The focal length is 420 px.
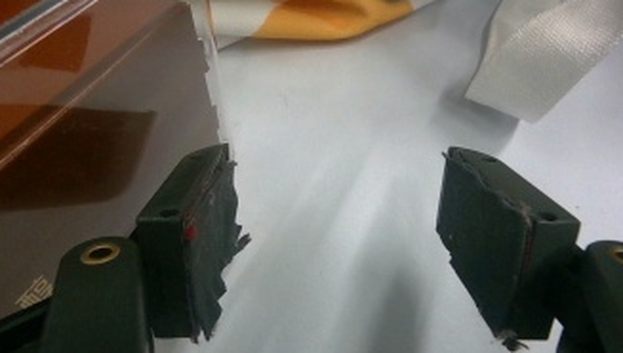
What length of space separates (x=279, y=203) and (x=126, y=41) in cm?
6.7

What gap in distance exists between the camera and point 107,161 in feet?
0.290

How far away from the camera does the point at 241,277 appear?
11.8cm

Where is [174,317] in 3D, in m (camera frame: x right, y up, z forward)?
(-0.021, -0.021, 0.062)

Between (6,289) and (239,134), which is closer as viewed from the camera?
(6,289)

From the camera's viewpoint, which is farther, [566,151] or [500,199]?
[566,151]

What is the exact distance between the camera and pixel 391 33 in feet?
0.605

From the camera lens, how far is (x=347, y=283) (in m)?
0.118

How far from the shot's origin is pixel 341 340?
0.109 meters

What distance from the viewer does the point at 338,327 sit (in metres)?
0.111

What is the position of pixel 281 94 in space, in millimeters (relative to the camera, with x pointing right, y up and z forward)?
(-12, 32, 160)

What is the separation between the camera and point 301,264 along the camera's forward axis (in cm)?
12.1

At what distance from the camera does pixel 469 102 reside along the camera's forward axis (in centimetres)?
16.2

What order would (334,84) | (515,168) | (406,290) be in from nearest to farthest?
(406,290) < (515,168) < (334,84)

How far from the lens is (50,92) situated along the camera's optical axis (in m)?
0.073

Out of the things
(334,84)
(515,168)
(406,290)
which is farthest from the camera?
(334,84)

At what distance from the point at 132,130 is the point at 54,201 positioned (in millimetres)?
23

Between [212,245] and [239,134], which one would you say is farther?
[239,134]

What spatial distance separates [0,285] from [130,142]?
3.8 cm

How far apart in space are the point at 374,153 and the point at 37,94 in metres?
0.102

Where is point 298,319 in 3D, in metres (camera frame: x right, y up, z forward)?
(-0.004, -0.038, 0.112)

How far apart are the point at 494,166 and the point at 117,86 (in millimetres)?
80

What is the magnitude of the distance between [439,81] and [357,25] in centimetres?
4.0
